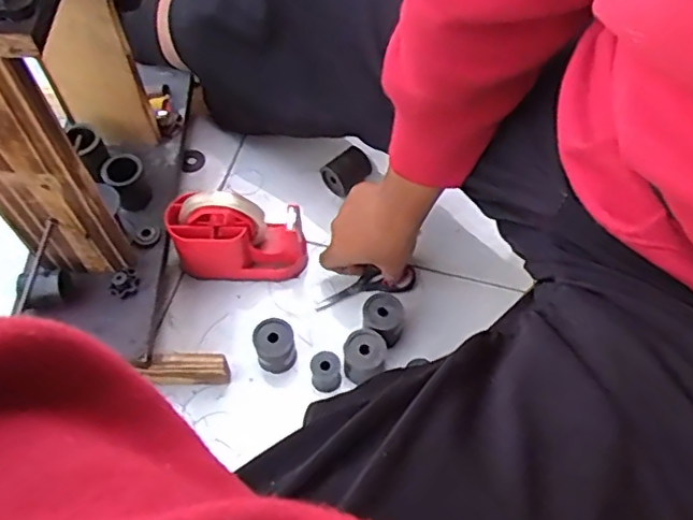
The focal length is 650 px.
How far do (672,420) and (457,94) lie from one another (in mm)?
289

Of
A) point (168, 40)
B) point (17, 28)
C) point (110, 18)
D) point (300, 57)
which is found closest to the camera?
point (17, 28)

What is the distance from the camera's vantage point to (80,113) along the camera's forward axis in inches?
26.72

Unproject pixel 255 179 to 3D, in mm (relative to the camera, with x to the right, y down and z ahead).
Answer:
(-117, -103, 826)

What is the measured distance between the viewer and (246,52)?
77.0 centimetres

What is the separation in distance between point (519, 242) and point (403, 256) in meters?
0.173

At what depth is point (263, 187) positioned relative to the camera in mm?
822

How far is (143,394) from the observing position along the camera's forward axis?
131 millimetres

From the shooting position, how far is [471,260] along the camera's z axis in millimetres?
758

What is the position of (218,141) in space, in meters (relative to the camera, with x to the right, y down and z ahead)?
(-0.168, -0.156, 0.845)

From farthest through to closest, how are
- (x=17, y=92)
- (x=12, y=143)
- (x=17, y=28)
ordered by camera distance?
(x=12, y=143), (x=17, y=92), (x=17, y=28)

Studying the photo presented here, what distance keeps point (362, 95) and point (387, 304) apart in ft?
0.732

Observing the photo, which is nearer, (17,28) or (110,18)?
(17,28)

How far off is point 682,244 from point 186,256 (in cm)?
50.8

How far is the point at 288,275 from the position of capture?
74.3 cm

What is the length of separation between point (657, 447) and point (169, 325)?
1.926ft

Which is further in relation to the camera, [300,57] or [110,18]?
[300,57]

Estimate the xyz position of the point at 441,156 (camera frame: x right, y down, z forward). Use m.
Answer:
(0.075, -0.082, 0.517)

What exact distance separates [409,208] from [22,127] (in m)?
0.327

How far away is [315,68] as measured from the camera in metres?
0.714

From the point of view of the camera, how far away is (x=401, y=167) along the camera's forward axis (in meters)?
0.556

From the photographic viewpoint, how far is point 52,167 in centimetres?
51.8

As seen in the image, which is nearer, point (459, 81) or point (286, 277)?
point (459, 81)
